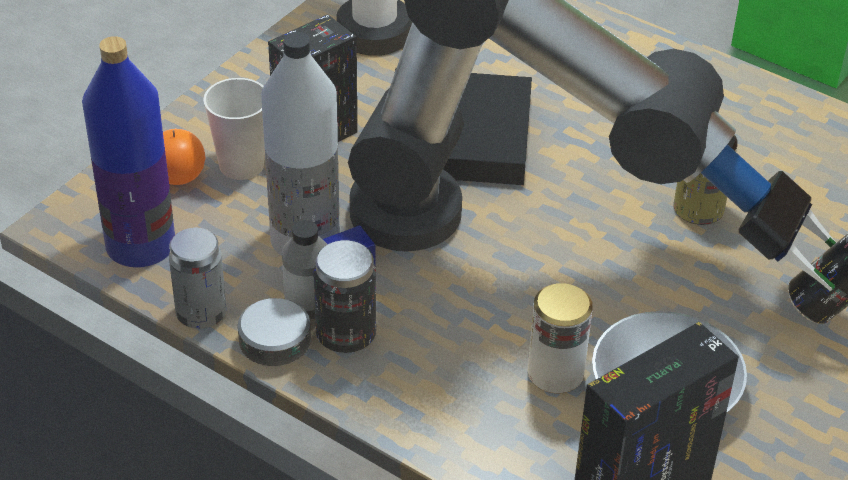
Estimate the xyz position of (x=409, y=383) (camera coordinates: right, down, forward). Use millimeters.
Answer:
(-17, 167, 1919)

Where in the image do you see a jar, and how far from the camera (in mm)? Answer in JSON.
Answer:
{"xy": [197, 278], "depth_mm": 1910}

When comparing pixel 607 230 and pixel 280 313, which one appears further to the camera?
pixel 607 230

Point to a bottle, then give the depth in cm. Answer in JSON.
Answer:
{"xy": [300, 144], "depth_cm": 192.9}

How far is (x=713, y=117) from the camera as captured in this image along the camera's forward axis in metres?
1.91

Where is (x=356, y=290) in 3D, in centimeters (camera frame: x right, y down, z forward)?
(-7.7, 5.7, 187.8)

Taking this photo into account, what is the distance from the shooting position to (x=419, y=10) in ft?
5.98

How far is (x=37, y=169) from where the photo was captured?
3.13 meters

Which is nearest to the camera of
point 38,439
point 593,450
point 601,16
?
point 38,439

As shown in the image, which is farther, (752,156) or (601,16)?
(601,16)

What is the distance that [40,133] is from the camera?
3.21 metres

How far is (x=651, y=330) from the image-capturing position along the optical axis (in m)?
1.96

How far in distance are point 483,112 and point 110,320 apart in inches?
37.01

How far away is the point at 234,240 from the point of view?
2087 millimetres

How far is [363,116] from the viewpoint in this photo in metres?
2.27

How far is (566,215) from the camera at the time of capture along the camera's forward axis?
6.992 feet

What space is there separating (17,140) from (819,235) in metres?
1.76

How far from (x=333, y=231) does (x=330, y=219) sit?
2.5 centimetres

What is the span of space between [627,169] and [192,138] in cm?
57.4
